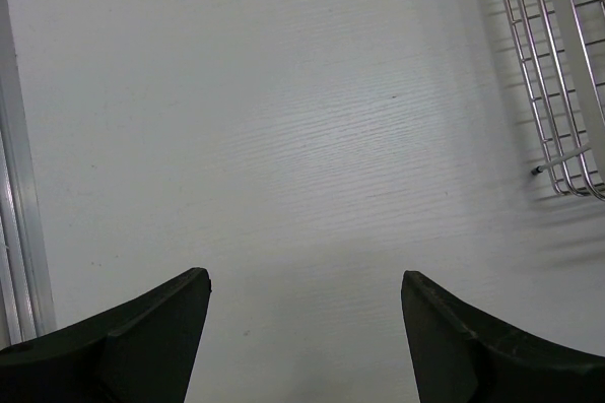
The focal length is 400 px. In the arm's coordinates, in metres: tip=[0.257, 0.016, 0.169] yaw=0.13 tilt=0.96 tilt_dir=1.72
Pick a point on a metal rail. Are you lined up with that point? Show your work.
Metal rail: at (16, 190)
Going straight down, the gripper lands at: (319, 271)
Offset right in the picture ~ -0.263 m
Offset up in the picture ~ 0.070 m
Picture right, in the arm's axes = (cos(yaw), sin(yaw)) = (cos(0.13), sin(0.13)) = (0.992, 0.130)
Picture up, in the arm's axes = (-sin(yaw), cos(yaw)) = (-0.130, 0.992)
Move = offset right * picture right + offset up * picture up = -0.263 * (0.992, 0.130) + 0.070 * (-0.130, 0.992) = (-0.270, 0.035) m
Target = tip + move = (0.257, 0.016) + (-0.270, 0.035) = (-0.013, 0.051) m
Distance to move = sqrt((-0.270)**2 + 0.035**2) = 0.272 m
Lined up (within 0.02 m)? 0.272 >= 0.02, so no
